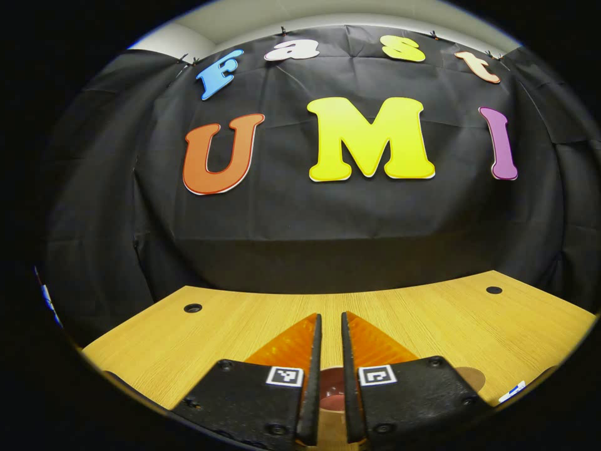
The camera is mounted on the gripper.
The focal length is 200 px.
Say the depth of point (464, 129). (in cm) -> 43.6cm
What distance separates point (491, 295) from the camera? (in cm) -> 32.3cm
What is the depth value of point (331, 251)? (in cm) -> 51.9cm
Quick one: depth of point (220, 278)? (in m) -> 0.586m
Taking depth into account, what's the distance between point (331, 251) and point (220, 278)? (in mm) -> 364mm
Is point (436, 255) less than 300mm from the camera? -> no
